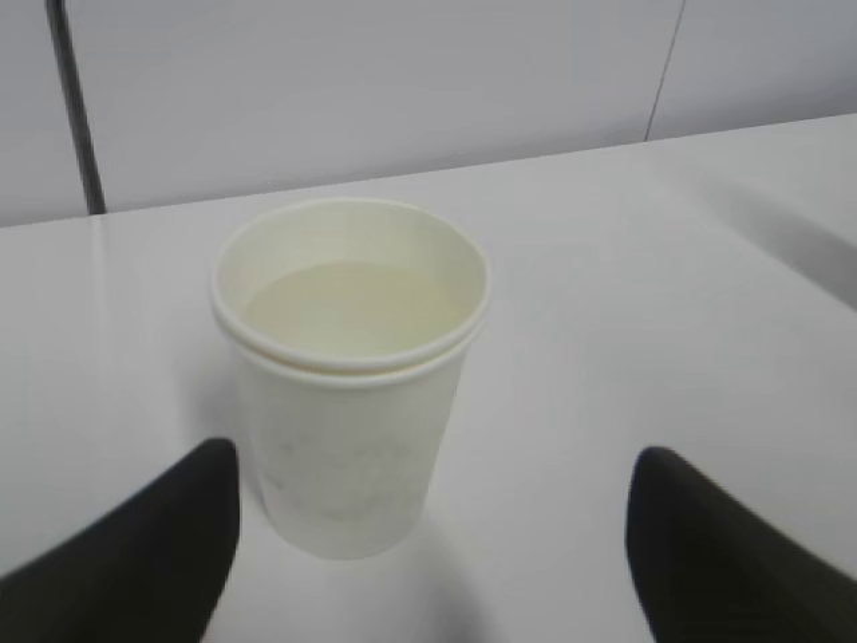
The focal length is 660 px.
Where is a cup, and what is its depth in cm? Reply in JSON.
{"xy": [346, 405], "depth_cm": 14.6}
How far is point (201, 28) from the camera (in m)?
0.32
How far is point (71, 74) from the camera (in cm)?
30.6
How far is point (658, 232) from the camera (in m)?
0.38
